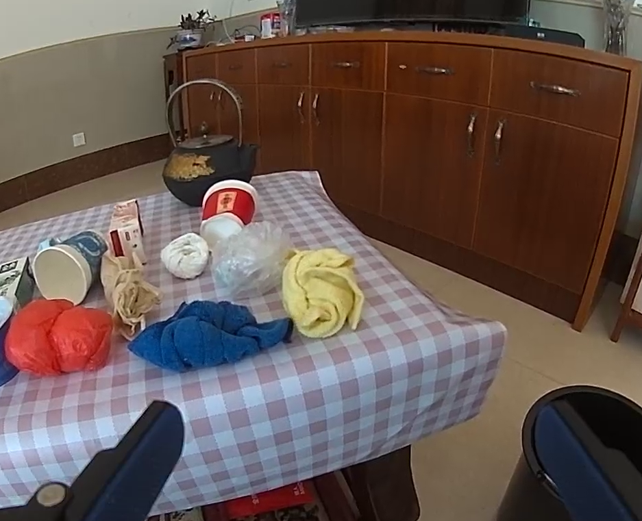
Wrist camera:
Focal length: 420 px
(1) How much further away from here is the black iron teapot at (209, 168) than the yellow cloth at (321, 291)?
Solution: Roughly 24.9cm
(2) How much further away from here is the wooden sideboard at (437, 147) than the white paper wad at (185, 257)?
Solution: Roughly 79.3cm
(3) How much further away from here is the black bin at (537, 514) than the brown paper wad at (129, 291)?
Solution: Roughly 9.7cm
(4) How much further away from here is the red cup at (229, 205) than the point at (176, 477)?
Solution: Roughly 19.3cm
(5) Which sits in front relative to the camera, the orange plastic bag at (57, 335) or the point at (81, 108)?
Solution: The orange plastic bag at (57, 335)
(6) The pink checked cloth at (259, 400) and the orange plastic bag at (57, 335): distance?
Solution: Roughly 17.2cm
(7) Say which is nearer to the lens: the point at (487, 48) or the pink checked cloth at (259, 400).
Solution: The pink checked cloth at (259, 400)
